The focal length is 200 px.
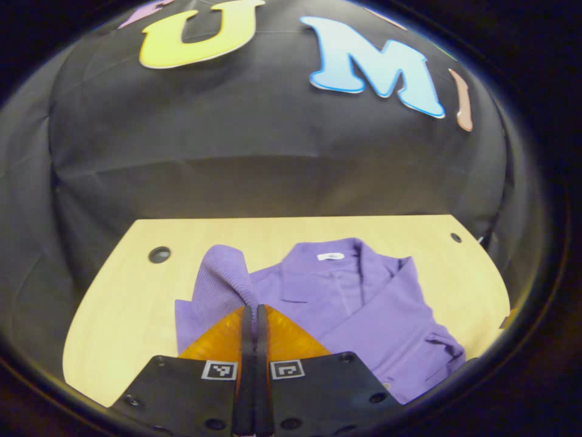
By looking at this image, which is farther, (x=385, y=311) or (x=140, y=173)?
(x=140, y=173)

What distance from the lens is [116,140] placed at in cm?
31.0

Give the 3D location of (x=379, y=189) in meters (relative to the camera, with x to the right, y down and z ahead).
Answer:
(0.253, -0.091, 0.502)

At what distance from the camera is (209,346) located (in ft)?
0.238

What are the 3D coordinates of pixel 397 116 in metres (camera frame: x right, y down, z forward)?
(0.279, -0.278, 0.363)

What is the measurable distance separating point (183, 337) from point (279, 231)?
33.6cm

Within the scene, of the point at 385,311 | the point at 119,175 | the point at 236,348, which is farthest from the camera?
the point at 119,175

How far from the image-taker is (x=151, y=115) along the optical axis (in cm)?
30.3

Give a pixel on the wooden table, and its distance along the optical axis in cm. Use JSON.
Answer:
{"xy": [125, 316], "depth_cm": 19.4}

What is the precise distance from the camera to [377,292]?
0.309m

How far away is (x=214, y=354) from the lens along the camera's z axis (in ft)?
0.218

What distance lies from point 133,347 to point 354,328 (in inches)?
13.51

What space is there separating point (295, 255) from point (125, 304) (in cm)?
34.9

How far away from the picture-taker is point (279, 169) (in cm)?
45.2

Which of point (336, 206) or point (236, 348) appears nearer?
point (236, 348)

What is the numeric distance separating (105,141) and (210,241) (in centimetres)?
44.4

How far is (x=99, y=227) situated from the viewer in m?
0.442

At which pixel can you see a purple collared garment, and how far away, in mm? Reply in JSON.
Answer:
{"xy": [350, 297], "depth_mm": 305}

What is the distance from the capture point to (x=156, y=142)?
346mm
